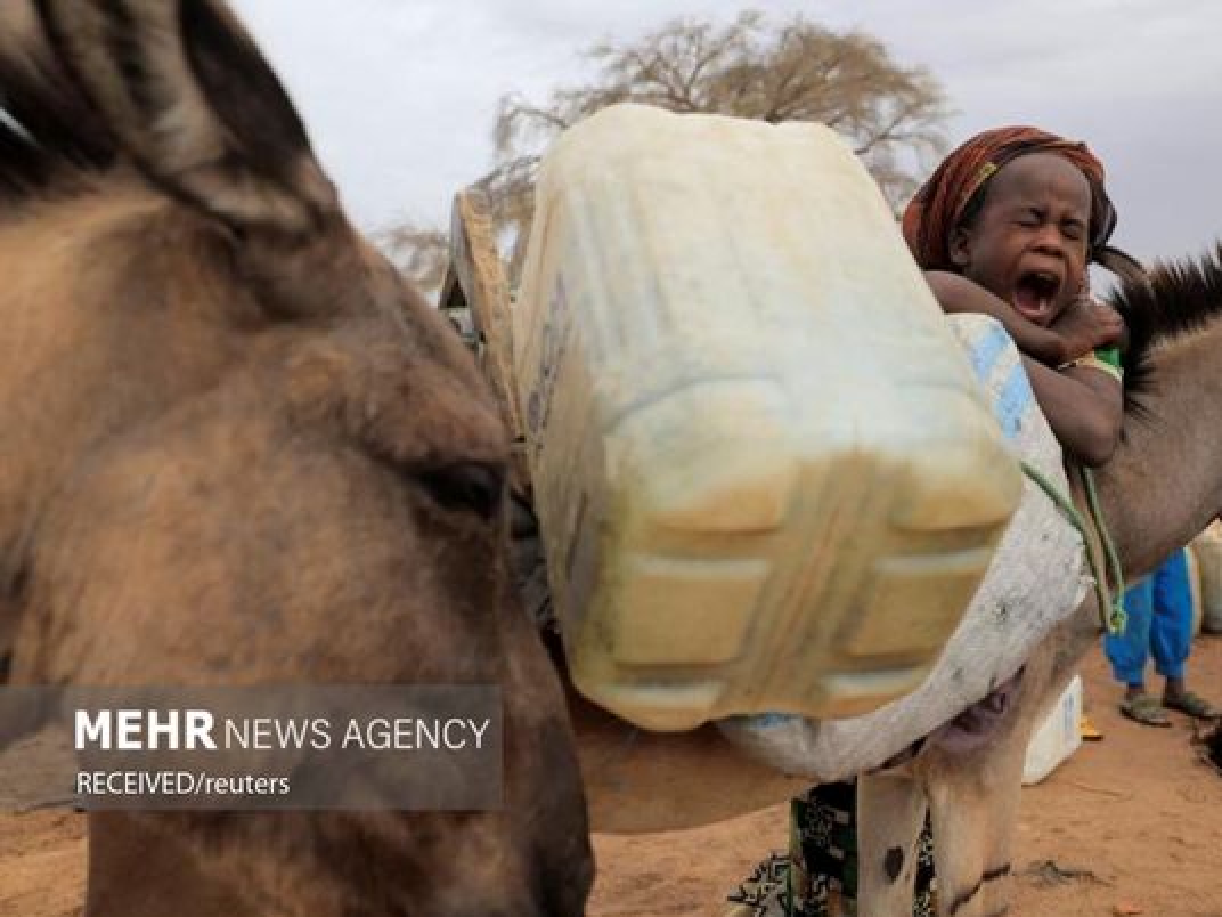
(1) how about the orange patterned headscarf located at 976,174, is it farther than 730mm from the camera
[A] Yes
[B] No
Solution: A
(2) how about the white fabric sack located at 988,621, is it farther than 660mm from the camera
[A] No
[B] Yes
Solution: B
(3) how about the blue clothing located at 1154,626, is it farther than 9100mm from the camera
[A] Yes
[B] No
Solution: B
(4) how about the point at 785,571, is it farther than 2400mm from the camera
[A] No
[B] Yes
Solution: A
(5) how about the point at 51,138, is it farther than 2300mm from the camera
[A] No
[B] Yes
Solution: A
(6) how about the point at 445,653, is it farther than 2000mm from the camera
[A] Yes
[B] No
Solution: B
